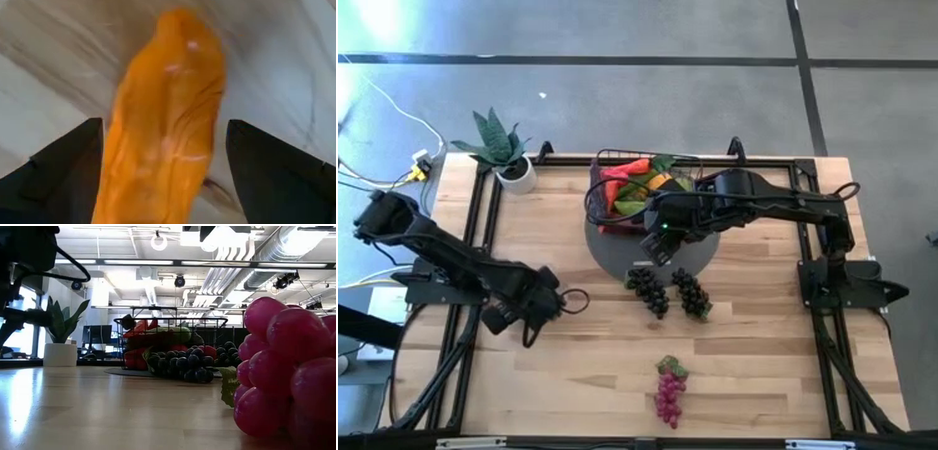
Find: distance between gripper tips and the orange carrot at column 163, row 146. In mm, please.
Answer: 4 mm
